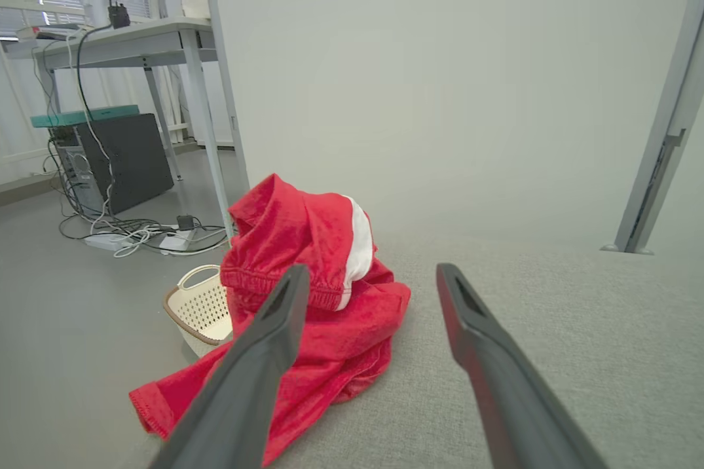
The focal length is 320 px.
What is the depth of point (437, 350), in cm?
27.9
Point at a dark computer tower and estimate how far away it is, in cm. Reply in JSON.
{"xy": [128, 135], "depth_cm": 167.7}
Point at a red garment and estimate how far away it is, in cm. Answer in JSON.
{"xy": [302, 228], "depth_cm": 23.7}
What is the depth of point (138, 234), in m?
1.374
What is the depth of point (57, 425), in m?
0.607
